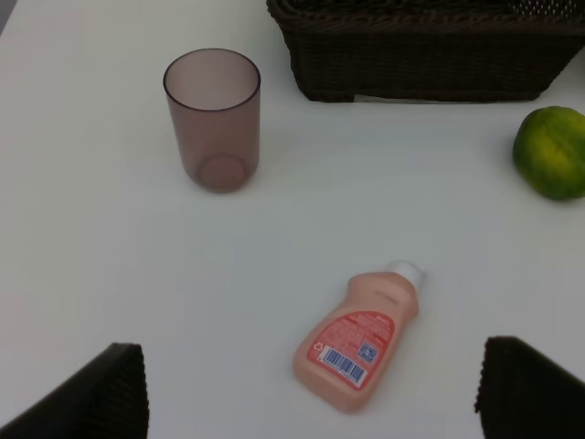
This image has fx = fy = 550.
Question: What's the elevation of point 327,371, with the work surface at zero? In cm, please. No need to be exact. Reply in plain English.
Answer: Its height is 3cm.

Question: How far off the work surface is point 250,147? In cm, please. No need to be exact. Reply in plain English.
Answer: Its height is 4cm.

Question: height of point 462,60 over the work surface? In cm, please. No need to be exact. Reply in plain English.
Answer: It's 6cm up.

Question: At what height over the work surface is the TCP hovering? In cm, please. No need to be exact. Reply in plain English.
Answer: The tips are 25cm up.

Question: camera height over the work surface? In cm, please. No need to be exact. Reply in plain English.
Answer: It's 37cm up.

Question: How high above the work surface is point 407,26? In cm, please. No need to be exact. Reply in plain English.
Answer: It's 10cm up.

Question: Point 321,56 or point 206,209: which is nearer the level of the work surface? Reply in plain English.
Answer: Point 206,209 is lower.

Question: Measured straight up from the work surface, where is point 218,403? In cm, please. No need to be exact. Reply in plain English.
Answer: It's 0cm up.

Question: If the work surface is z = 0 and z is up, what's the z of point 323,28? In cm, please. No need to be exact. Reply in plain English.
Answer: Its height is 10cm.

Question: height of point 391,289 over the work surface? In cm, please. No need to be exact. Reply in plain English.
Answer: Its height is 3cm.

